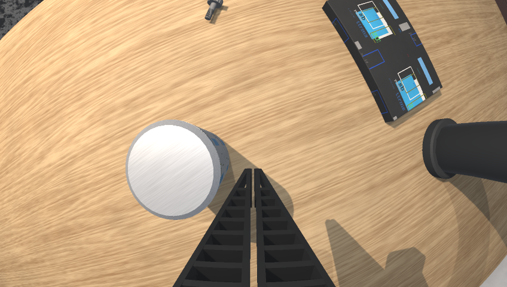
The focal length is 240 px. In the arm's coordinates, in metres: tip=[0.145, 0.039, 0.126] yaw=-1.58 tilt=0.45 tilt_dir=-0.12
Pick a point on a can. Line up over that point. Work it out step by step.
Can: at (176, 168)
Going straight down, the gripper lands at: (246, 157)
Offset right in the image ~ -0.047 m
Offset up in the image ~ -0.001 m
Image right, in the arm's axes = (cos(yaw), sin(yaw)) = (cos(-1.58), sin(-1.58)) = (-0.009, -1.000)
Image up, in the arm's axes = (-sin(yaw), cos(yaw)) = (1.000, -0.009)
Move = offset right * image right + offset up * image up = -0.047 * (-0.009, -1.000) + (-0.001) * (1.000, -0.009) = (-0.001, 0.047) m
New position = tip + move = (0.145, 0.039) + (-0.001, 0.047) = (0.144, 0.086) m
Distance to move = sqrt((-0.001)**2 + 0.047**2) = 0.047 m
Lined up before the move (within 0.02 m)? 0.047 >= 0.02, so no
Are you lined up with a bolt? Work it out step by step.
Bolt: at (213, 7)
Going straight down, the gripper lands at: (246, 157)
Offset right in the image ~ -0.042 m
Offset up in the image ~ 0.180 m
Image right, in the arm's axes = (cos(yaw), sin(yaw)) = (cos(-1.58), sin(-1.58)) = (-0.009, -1.000)
Image up, in the arm's axes = (-sin(yaw), cos(yaw)) = (1.000, -0.009)
Move = offset right * image right + offset up * image up = -0.042 * (-0.009, -1.000) + 0.180 * (1.000, -0.009) = (0.180, 0.040) m
New position = tip + move = (0.145, 0.039) + (0.180, 0.040) = (0.325, 0.079) m
Distance to move = sqrt(0.180**2 + 0.040**2) = 0.184 m
Lined up (within 0.02 m)? 0.184 >= 0.02, so no
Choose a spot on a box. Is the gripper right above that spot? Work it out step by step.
Box: at (385, 53)
Going straight down, the gripper lands at: (246, 157)
Offset right in the image ~ 0.176 m
Offset up in the image ~ 0.130 m
Image right, in the arm's axes = (cos(yaw), sin(yaw)) = (cos(-1.58), sin(-1.58)) = (-0.009, -1.000)
Image up, in the arm's axes = (-sin(yaw), cos(yaw)) = (1.000, -0.009)
Move = offset right * image right + offset up * image up = 0.176 * (-0.009, -1.000) + 0.130 * (1.000, -0.009) = (0.128, -0.177) m
New position = tip + move = (0.145, 0.039) + (0.128, -0.177) = (0.273, -0.138) m
Distance to move = sqrt(0.128**2 + (-0.177)**2) = 0.218 m
Lined up (within 0.02 m)? 0.218 >= 0.02, so no
